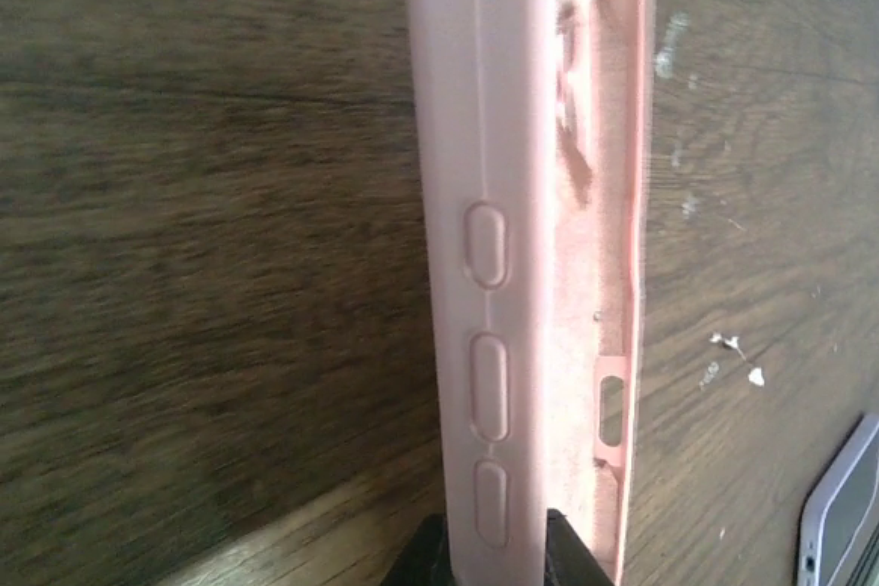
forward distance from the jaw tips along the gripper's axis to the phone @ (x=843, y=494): 22 cm
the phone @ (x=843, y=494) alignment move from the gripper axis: right by 22 cm, then down by 18 cm
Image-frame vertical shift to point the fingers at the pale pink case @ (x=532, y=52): up
